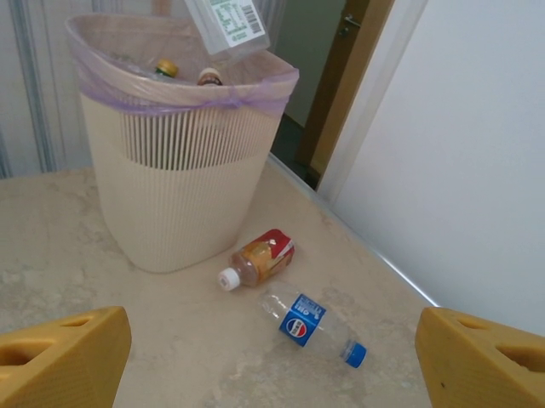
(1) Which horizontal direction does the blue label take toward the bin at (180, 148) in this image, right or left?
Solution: left
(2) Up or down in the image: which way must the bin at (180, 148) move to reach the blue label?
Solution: down
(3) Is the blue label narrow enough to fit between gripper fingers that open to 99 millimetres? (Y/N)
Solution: Y
